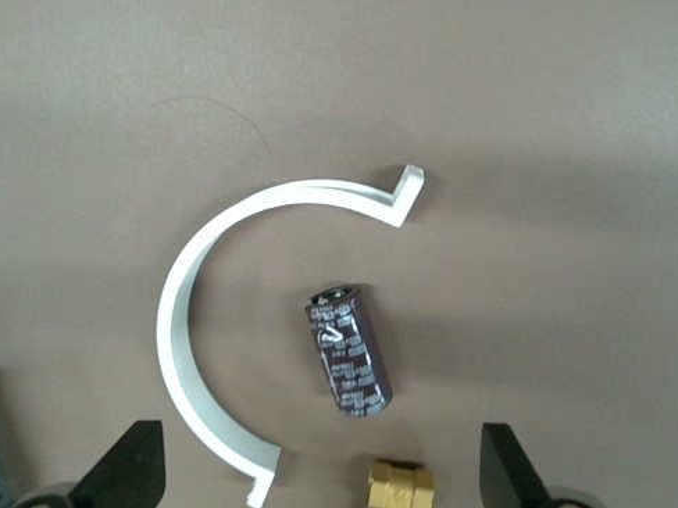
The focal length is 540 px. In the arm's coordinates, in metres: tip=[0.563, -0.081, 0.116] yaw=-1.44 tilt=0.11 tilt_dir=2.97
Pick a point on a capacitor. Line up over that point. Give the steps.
Capacitor: at (348, 350)
Going straight down, the gripper lands at: (341, 337)
Error right in the image ~ 0.003 m
Error up in the image ~ -0.006 m
Image right, in the arm's axes = (cos(yaw), sin(yaw)) = (cos(-1.44), sin(-1.44)) = (0.130, -0.991)
Image up, in the arm's axes = (-sin(yaw), cos(yaw)) = (0.991, 0.130)
Move = error right * image right + error up * image up = 0.003 * (0.130, -0.991) + (-0.006) * (0.991, 0.130) = (-0.006, -0.004) m
Goal = tip + move = (0.563, -0.081) + (-0.006, -0.004) = (0.557, -0.085) m
Distance to move = sqrt((-0.006)**2 + (-0.004)**2) = 0.007 m
Lined up before the move (within 0.02 m)? 0.007 < 0.02, so yes
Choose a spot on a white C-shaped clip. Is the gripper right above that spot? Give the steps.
White C-shaped clip: at (175, 342)
Going straight down, the gripper lands at: (341, 337)
Error right in the image ~ -0.085 m
Error up in the image ~ -0.006 m
Image right, in the arm's axes = (cos(yaw), sin(yaw)) = (cos(-1.44), sin(-1.44)) = (0.130, -0.991)
Image up, in the arm's axes = (-sin(yaw), cos(yaw)) = (0.991, 0.130)
Move = error right * image right + error up * image up = -0.085 * (0.130, -0.991) + (-0.006) * (0.991, 0.130) = (-0.017, 0.083) m
Goal = tip + move = (0.563, -0.081) + (-0.017, 0.083) = (0.546, 0.002) m
Distance to move = sqrt((-0.017)**2 + 0.083**2) = 0.085 m
Lined up (within 0.02 m)? 0.085 >= 0.02, so no
